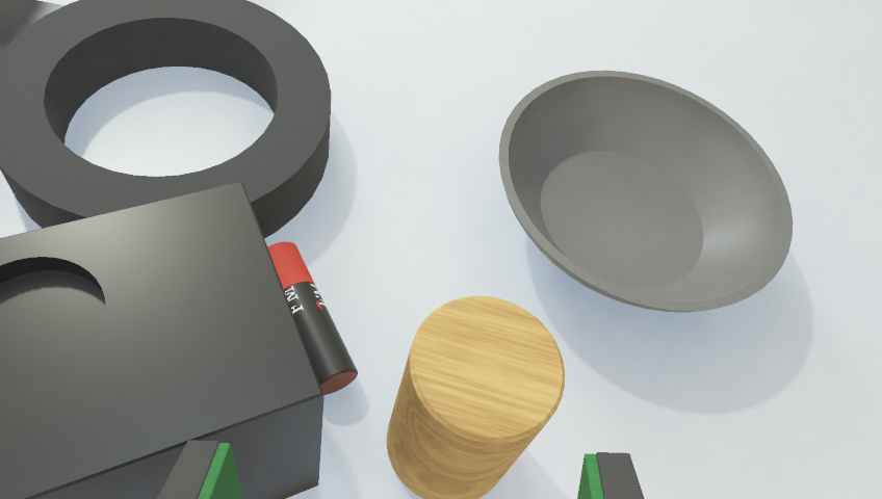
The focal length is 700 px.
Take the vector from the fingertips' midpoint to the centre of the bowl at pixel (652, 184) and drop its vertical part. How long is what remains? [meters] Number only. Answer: 0.15
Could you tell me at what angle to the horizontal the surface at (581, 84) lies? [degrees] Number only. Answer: 66
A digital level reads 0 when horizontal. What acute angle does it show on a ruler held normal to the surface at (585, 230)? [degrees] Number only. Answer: 90
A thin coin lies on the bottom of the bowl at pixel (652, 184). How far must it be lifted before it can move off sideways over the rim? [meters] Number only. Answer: 0.02
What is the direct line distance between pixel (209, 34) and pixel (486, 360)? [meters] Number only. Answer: 0.18
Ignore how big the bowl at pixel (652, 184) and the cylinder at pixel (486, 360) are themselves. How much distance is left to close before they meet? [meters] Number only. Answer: 0.04
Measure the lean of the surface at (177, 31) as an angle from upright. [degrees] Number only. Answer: 0
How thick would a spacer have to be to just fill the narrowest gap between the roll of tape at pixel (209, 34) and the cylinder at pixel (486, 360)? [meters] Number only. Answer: 0.08
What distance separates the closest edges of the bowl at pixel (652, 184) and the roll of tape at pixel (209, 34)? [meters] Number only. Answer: 0.06
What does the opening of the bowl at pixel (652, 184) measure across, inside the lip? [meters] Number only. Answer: 0.10
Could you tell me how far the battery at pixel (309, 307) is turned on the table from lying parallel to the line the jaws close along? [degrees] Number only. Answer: 60
